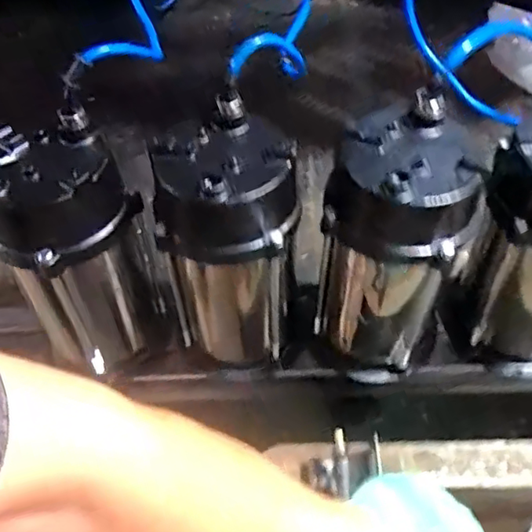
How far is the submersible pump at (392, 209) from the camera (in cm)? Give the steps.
Edge pixels: (417, 89), (405, 369)
Real size ~ 25.9 cm
Size in pixels = sqrt((417 - 405)**2 + (369 - 89)**2) = 280 px
Focal length ~ 570 px
Distance = focal length * real size / size in pixels = 570 * 25.9 / 280 = 52.7 cm
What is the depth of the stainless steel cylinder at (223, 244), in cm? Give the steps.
Edge pixels: (230, 88), (247, 365)
Real size ~ 26.0 cm
Size in pixels = sqrt((247 - 230)**2 + (365 - 88)**2) = 278 px
Distance = focal length * real size / size in pixels = 570 * 26.0 / 278 = 53.3 cm
